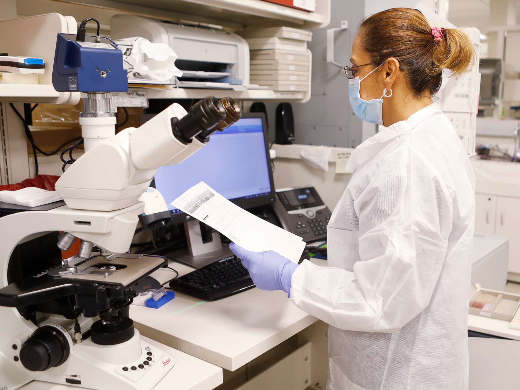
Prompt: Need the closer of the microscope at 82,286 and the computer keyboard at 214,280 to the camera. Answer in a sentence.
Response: When the microscope at 82,286 and the computer keyboard at 214,280 are compared by distance to the camera, the closer is the microscope.

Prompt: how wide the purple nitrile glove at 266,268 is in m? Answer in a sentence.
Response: The real-world width of the purple nitrile glove at 266,268 is close to 0.09 m.

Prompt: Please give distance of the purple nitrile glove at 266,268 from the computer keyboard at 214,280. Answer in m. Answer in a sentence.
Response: The purple nitrile glove at 266,268 and the computer keyboard at 214,280 sit about 0.25 m from each other.

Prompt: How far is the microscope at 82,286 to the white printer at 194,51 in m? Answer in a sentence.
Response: The white printer at 194,51 lies at a distance from the microscope at 82,286 of about 0.84 m.

